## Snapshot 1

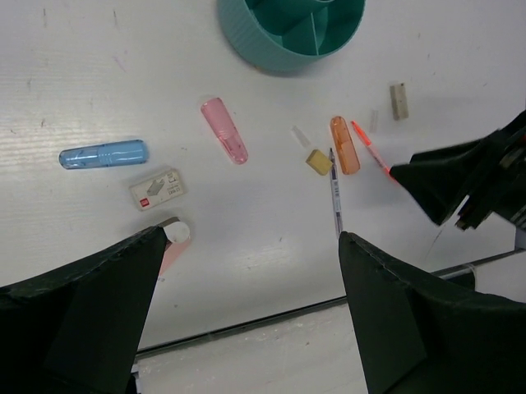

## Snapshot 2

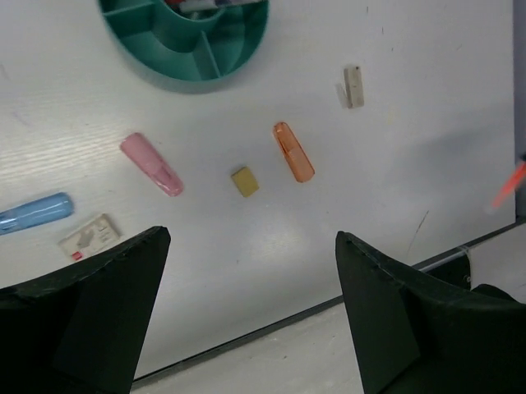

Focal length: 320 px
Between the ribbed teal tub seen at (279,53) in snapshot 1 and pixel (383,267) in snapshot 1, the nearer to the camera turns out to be pixel (383,267) in snapshot 1.
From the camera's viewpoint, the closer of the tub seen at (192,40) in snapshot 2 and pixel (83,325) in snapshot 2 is pixel (83,325) in snapshot 2.
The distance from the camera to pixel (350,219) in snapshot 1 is 492 millimeters.
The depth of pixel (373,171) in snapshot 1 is 498 millimeters.
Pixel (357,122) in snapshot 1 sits 475 millimeters from the camera.
